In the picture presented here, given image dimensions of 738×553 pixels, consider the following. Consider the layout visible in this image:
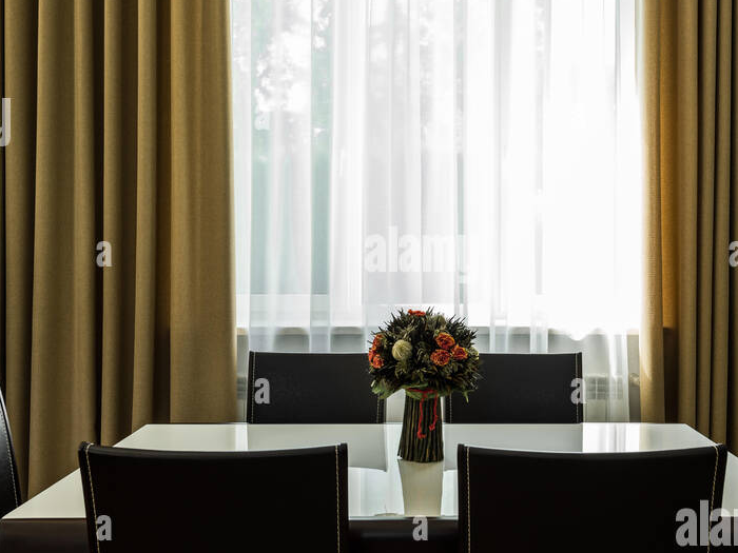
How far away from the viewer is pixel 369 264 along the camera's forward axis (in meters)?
3.28

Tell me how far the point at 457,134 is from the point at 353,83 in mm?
429

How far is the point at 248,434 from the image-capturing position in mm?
2046

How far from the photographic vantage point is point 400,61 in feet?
10.7

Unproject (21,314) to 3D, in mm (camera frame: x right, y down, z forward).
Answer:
(-1254, 140, 3217)

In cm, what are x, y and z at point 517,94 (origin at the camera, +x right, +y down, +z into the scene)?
(56, -69, 326)

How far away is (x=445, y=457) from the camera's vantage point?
1.86 metres

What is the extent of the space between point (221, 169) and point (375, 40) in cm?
75

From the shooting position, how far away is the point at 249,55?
327cm

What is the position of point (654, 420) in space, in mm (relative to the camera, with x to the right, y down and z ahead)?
(1050, 531, 3111)

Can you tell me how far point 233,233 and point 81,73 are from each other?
0.77m

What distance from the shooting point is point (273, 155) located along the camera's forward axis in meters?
3.28

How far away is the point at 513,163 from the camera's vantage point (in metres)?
3.26

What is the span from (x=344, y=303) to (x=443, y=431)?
1418mm

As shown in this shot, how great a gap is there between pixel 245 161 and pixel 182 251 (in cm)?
41

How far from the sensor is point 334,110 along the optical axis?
326 cm

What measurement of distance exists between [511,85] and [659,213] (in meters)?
0.73

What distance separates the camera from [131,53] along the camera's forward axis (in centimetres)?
326
